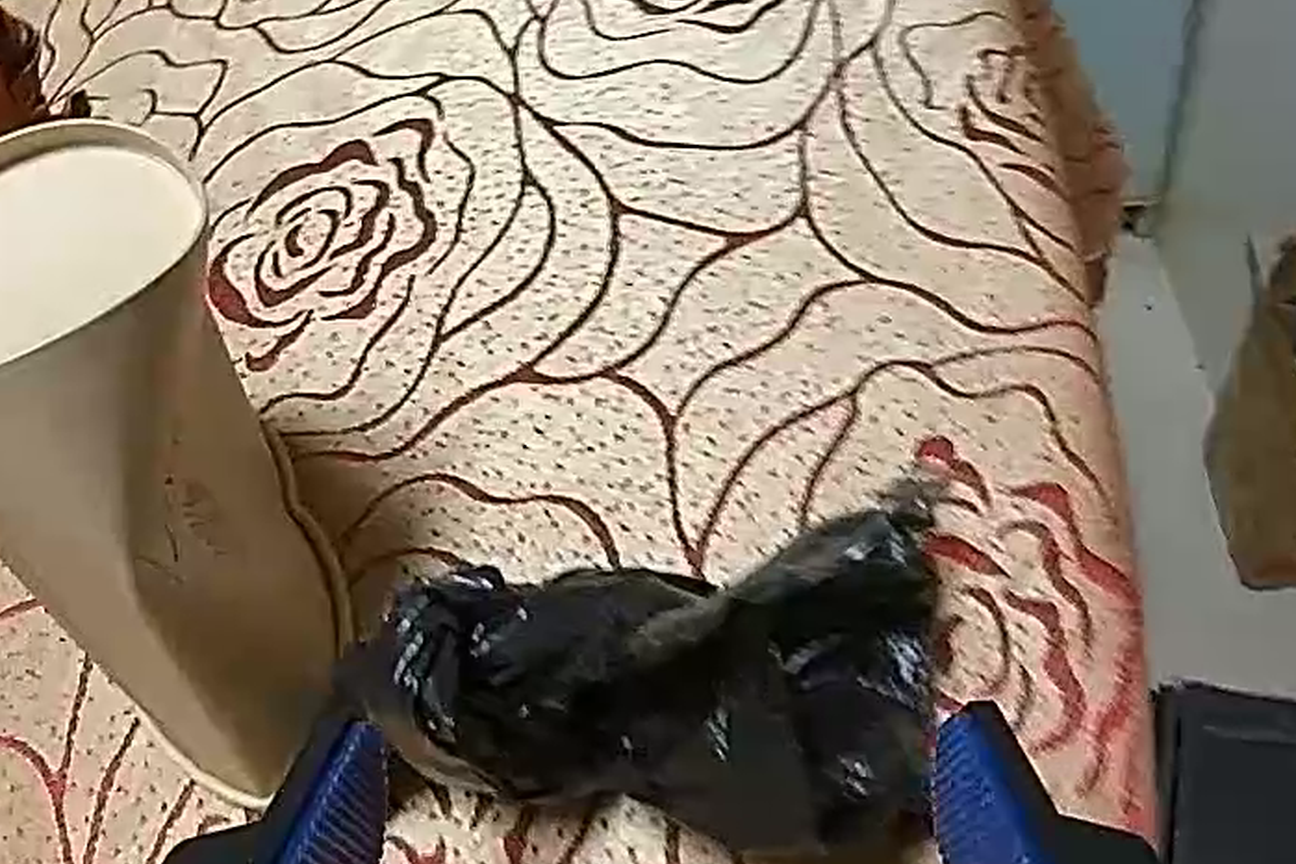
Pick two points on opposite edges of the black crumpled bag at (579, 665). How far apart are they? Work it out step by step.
True size ≈ 7.4 cm
Edges: (349, 663), (941, 670)
Apparent size = sqrt((941 - 349)^2 + (670 - 663)^2) = 592 px
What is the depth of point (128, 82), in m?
0.32
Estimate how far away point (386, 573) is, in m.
0.19
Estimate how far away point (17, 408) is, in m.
0.11
